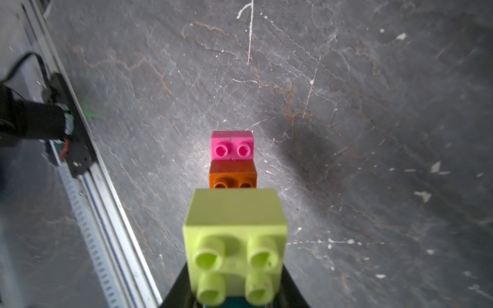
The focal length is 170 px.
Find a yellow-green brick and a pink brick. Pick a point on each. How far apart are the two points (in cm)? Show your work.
Yellow-green brick: at (235, 226), depth ≈ 5.7 cm
Pink brick: at (231, 143), depth ≈ 12.3 cm
Gap in the image plane ≈ 2.9 cm
Depth gap = 12.3 - 5.7 = 6.6 cm
Straight-line distance = √(gap in the image plane² + depth gap²) = √(2.9² + 6.6²) = 7.2 cm
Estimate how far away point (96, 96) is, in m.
0.308
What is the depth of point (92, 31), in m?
0.308
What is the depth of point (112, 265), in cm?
30.8
